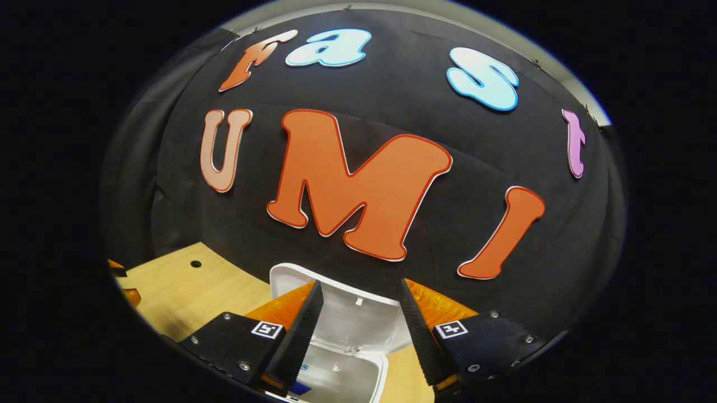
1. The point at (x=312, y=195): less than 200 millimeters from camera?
No.
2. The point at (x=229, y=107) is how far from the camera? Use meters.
Approximately 0.341 meters.
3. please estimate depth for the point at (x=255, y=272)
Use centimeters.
Approximately 53.8 centimeters.
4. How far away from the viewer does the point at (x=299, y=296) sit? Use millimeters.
Approximately 113 millimeters.
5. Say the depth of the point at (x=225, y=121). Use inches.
Approximately 14.0 inches.
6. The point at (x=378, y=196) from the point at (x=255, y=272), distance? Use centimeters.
Approximately 55.1 centimeters.
